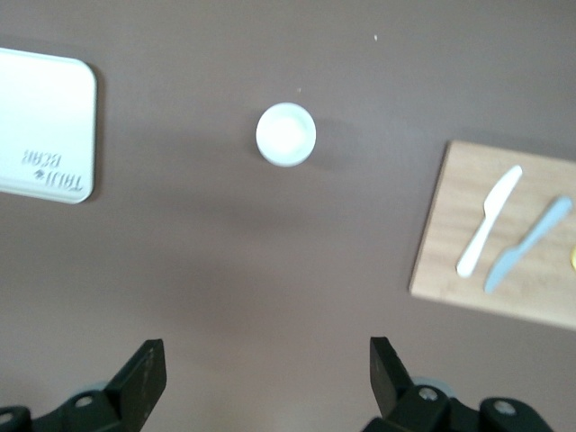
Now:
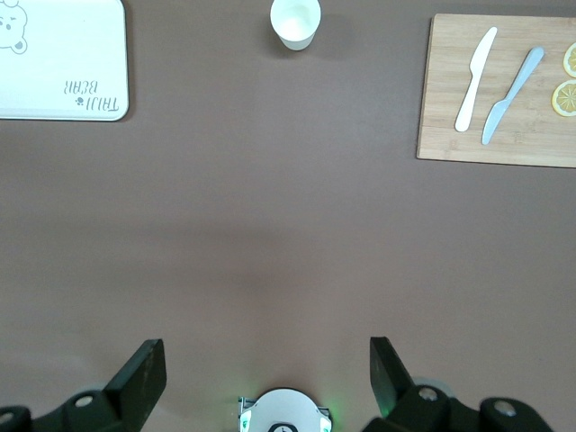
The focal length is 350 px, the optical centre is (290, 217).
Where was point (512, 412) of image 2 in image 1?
on the gripper
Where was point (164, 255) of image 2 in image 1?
[119, 347]
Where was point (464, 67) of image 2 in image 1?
[477, 204]
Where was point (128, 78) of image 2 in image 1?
[95, 157]
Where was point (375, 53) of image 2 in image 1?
[378, 172]
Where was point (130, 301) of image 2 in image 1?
[79, 386]
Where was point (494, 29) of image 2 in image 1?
[518, 168]
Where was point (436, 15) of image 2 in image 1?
[455, 142]
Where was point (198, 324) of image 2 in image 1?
[149, 420]
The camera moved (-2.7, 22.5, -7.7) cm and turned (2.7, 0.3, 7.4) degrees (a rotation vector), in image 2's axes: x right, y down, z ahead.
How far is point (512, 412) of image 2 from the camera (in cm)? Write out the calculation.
Match in image 1: it moves with the camera, so can't triangulate
Depth: about 9.2 cm
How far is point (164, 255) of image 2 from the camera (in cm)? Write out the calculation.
Match in image 1: (119, 347)
Lens distortion: small
Corrected for the turn = (119, 347) rotated by (-2.7, -0.3, -7.4) degrees = (133, 388)
Parallax in y = 388 - 255 = 133 px
Pixels from centre = 388 - 217 = 171 px
Depth = (focal length * move down - pixels from centre * move ahead) / parallax = (350 * 22.5 - 171 * (-7.7)) / 133 = (7875 - (-1316.7)) / 133 = 9191.7 / 133 = 69.1 cm
